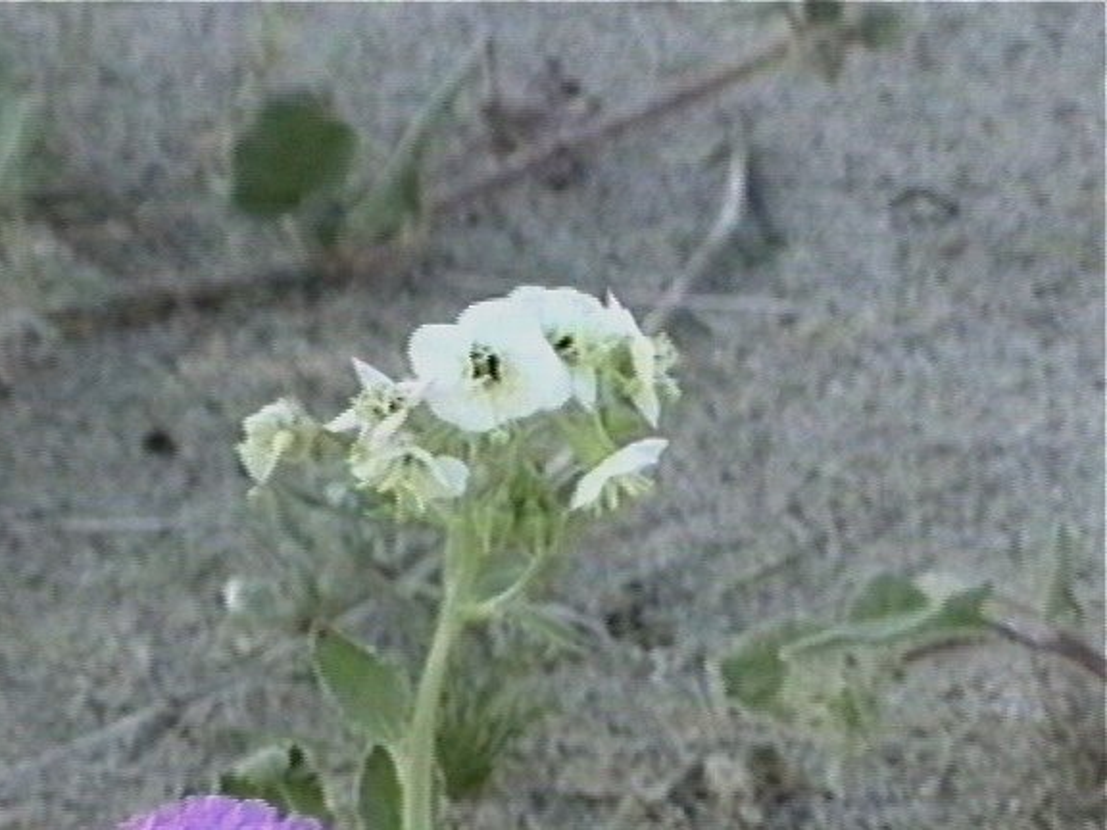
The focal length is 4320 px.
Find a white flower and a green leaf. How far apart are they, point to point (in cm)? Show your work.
White flower: at (489, 367), depth ≈ 43.9 cm
Green leaf: at (406, 166), depth ≈ 70.1 cm
Offset in the image plane ≈ 3.8 cm
Depth offset = 70.1 - 43.9 = 26.2 cm
Straight-line distance = √(offset in the image plane² + depth offset²) = √(3.8² + 26.2²) = 26.5 cm
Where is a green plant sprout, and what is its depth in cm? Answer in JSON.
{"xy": [890, 642], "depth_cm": 51.8}
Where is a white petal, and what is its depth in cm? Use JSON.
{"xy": [617, 469], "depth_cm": 43.7}
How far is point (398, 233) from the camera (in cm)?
71.4
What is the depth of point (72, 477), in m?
0.660
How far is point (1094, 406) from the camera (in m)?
0.667
